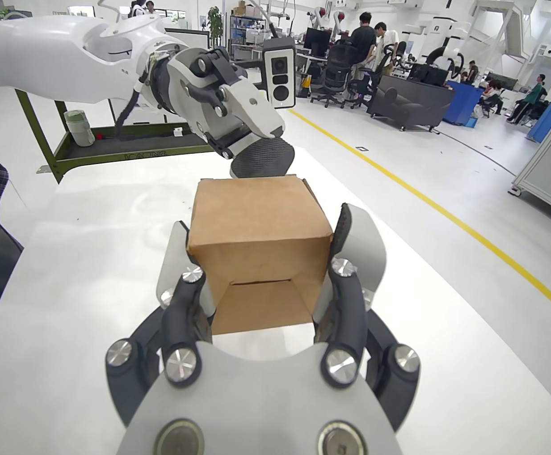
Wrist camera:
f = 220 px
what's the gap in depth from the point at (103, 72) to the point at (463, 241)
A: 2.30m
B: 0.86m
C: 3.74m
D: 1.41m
D
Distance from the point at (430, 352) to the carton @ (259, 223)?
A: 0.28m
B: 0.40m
A
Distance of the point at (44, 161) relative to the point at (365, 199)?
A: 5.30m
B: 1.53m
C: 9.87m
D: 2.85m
D
